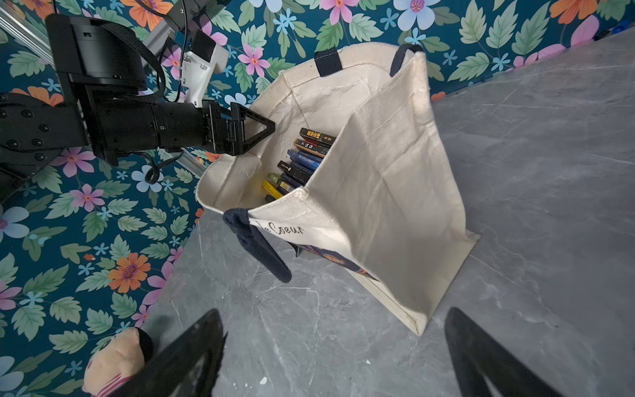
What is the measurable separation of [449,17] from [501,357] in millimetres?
531

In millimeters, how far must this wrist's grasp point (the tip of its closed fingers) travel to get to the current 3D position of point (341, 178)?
93

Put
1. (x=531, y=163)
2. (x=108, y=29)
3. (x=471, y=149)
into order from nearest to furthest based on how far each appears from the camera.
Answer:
(x=108, y=29), (x=531, y=163), (x=471, y=149)

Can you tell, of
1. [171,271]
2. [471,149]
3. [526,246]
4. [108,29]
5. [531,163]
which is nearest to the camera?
[108,29]

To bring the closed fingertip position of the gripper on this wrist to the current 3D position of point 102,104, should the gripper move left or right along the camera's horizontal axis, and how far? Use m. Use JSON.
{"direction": "left", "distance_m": 0.227}

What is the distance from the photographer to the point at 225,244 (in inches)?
24.40

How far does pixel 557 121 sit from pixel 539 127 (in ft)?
0.074

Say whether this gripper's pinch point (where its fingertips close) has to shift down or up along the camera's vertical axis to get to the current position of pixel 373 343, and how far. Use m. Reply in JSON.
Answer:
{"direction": "down", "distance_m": 0.138}

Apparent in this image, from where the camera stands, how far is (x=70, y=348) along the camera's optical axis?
1.817 ft

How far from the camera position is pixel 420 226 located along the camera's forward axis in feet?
0.821

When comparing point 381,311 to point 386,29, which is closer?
point 381,311

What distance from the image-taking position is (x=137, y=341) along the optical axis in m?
0.474

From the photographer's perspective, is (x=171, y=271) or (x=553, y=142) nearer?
(x=553, y=142)

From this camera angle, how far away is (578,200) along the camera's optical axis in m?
0.275

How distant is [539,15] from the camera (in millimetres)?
398

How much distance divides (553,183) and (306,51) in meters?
0.492

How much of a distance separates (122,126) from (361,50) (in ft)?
0.989

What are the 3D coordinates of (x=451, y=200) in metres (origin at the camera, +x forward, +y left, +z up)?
(0.254, -0.143, -0.007)

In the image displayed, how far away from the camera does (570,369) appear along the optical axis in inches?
8.06

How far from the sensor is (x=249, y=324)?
424 mm

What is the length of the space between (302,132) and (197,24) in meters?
0.362

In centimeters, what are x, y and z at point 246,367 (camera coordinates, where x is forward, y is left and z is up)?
(37.7, 13.5, -27.5)

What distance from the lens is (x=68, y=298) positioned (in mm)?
563

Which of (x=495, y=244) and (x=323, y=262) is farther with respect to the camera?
(x=323, y=262)

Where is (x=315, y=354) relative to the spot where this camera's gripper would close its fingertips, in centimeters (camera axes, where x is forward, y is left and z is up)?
(23.6, 1.7, -17.2)

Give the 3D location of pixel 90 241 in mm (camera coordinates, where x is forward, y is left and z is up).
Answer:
(606, 645, -121)

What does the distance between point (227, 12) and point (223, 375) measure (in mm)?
655
